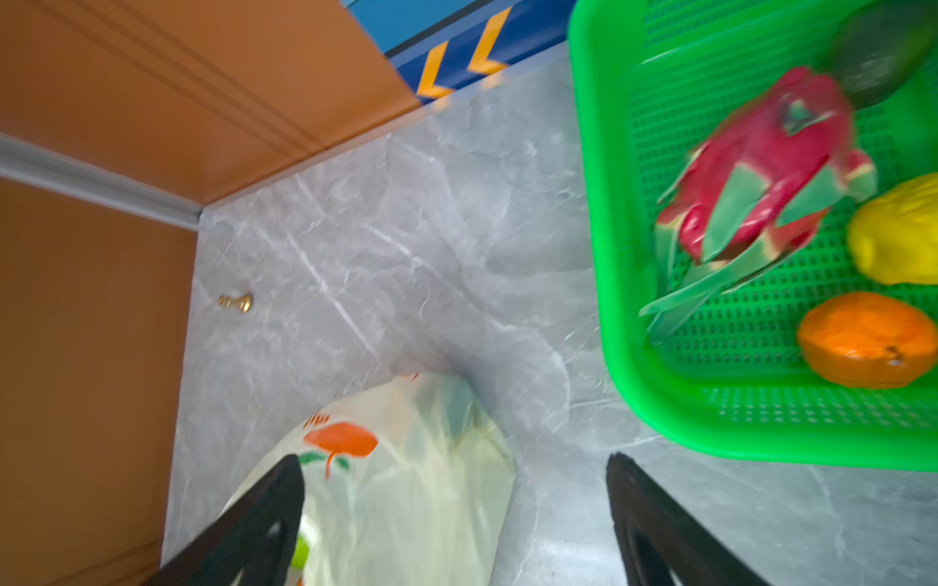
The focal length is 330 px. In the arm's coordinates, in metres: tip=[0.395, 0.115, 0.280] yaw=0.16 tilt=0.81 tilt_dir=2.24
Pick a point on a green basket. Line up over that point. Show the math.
Green basket: at (672, 62)
Where the gripper would land: (579, 393)
Gap right in the picture ~ 0.115 m
Gap up in the picture ~ 0.308 m
Picture right, in the arm's axes = (cos(yaw), sin(yaw)) = (cos(0.16), sin(0.16)) = (0.987, 0.159)
Picture up, in the arm's axes = (-sin(yaw), cos(yaw)) = (-0.159, 0.987)
Move = gap right * picture right + gap up * picture up = 0.115 * (0.987, 0.159) + 0.308 * (-0.159, 0.987) = (0.065, 0.322) m
Goal = tip + move = (0.395, 0.115) + (0.065, 0.322) = (0.460, 0.437) m
Length of the move = sqrt(0.065**2 + 0.322**2) = 0.328 m
Lined up already (within 0.02 m)? 0.328 >= 0.02, so no
